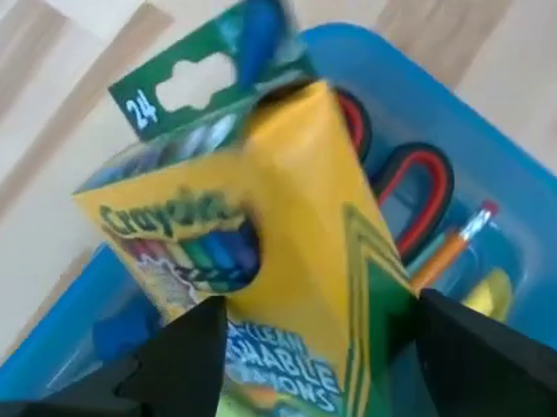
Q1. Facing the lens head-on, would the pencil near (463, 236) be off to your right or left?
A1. Left

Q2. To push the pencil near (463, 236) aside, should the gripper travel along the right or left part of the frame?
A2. Right

